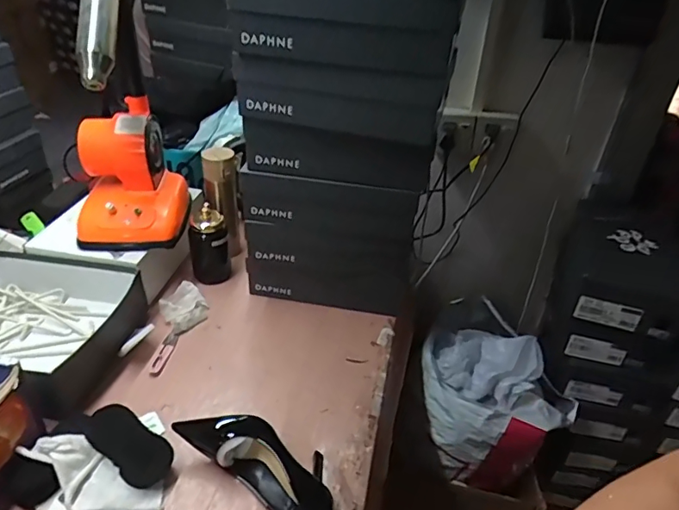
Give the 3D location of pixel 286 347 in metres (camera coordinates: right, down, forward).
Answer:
(-0.095, 0.166, 0.920)

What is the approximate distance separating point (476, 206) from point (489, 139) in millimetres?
154

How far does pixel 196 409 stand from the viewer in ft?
2.643

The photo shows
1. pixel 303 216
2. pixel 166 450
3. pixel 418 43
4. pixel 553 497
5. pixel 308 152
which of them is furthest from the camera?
pixel 553 497

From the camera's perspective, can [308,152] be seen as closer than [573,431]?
Yes

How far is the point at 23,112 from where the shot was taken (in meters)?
1.143

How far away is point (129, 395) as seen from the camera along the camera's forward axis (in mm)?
813

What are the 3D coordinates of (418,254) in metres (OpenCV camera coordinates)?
(0.189, -0.001, 1.232)

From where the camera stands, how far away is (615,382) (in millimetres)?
968

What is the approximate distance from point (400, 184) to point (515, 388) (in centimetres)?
44.2

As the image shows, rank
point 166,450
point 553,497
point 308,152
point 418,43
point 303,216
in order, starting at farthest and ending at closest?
point 553,497
point 303,216
point 308,152
point 166,450
point 418,43

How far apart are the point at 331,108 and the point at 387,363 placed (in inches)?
17.49

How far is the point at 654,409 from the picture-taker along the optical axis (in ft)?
3.162

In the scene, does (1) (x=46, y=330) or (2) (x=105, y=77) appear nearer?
(2) (x=105, y=77)

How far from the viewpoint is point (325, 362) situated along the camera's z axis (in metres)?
0.893

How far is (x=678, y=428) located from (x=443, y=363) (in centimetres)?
45.5

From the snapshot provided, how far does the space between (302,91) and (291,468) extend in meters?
0.514

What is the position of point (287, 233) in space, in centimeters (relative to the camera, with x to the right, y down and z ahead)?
(-9.2, -3.7, 90.8)

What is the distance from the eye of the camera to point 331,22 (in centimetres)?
66.0

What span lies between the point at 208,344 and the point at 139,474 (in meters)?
0.256

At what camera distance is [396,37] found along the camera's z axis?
63.7 centimetres

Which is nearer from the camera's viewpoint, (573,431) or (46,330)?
(46,330)

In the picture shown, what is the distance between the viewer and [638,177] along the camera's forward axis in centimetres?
110.0
